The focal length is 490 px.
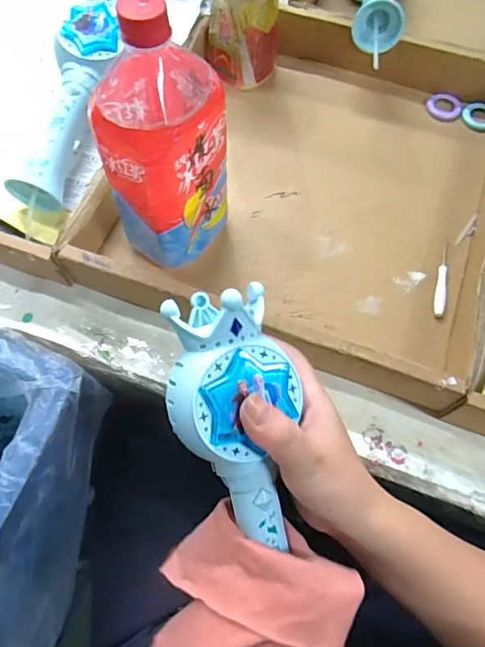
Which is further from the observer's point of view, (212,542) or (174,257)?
(174,257)

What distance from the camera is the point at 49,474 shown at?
417mm

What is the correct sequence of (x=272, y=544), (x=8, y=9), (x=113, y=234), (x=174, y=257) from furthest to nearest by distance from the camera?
(x=8, y=9), (x=113, y=234), (x=174, y=257), (x=272, y=544)

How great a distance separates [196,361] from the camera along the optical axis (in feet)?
0.906

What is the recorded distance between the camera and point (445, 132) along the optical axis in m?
0.530

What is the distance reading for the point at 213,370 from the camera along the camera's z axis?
0.886 feet

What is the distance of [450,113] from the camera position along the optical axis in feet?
1.766

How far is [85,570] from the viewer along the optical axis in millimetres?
474

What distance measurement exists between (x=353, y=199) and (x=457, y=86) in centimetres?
19.0

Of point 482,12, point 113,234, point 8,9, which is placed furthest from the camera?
point 482,12

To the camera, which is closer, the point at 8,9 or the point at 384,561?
the point at 384,561

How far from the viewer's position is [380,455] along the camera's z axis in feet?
1.314

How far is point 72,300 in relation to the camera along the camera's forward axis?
1.476 feet

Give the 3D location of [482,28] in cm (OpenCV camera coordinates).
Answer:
(29.7, -36.6, 60.9)

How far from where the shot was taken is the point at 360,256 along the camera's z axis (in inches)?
18.35

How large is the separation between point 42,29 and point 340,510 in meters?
0.556

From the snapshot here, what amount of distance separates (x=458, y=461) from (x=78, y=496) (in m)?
0.337

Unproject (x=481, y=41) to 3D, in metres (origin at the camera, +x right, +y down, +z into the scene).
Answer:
(0.292, -0.345, 0.601)

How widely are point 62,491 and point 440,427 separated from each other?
0.332 meters

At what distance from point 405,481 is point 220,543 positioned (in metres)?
0.174

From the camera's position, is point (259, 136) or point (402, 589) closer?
point (402, 589)

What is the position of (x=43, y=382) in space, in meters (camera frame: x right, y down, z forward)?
(-0.161, 0.047, 0.397)

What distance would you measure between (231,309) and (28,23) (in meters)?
0.460
